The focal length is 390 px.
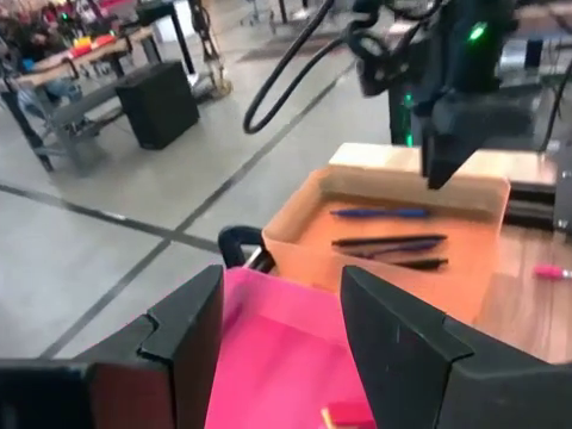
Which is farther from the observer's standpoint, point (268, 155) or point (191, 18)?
point (191, 18)

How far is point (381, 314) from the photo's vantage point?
82 mm

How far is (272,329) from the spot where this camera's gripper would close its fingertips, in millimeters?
356

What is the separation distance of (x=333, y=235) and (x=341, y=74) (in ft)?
11.98

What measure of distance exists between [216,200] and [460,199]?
206.7 centimetres

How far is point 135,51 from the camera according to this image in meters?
3.92

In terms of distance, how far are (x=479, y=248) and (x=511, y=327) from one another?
111 millimetres

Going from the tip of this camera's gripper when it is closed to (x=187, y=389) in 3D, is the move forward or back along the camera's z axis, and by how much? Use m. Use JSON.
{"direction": "back", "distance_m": 0.045}

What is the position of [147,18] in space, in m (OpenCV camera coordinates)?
(-1.418, -2.002, 3.829)

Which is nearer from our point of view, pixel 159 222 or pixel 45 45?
pixel 159 222

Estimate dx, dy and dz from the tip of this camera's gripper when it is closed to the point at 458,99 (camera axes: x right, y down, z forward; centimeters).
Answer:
(13.2, -10.9, 20.1)

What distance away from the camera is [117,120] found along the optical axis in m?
4.20

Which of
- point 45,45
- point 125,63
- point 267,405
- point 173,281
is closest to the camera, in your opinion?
point 267,405

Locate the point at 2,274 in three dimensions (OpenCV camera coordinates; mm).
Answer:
(-1796, 382, 2289)

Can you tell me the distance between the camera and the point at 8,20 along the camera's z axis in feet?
10.28

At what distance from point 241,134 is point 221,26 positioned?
151.46 inches

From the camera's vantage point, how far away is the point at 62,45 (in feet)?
11.37

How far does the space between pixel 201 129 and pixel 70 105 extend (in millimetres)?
1190

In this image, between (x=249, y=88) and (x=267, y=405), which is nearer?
(x=267, y=405)

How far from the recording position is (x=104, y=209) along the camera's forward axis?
2.72 metres

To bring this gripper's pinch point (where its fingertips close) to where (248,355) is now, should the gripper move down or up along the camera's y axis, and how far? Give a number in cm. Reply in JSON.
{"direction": "down", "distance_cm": 13.6}

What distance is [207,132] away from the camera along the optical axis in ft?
11.38

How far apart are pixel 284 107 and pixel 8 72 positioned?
251.2 cm

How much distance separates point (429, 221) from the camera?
1.763 feet

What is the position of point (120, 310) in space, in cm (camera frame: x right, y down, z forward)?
(-80.9, 47.0, 182.3)

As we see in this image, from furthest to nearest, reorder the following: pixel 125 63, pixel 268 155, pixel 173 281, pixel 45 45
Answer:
pixel 125 63, pixel 45 45, pixel 268 155, pixel 173 281

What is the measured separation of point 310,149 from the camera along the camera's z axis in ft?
9.08
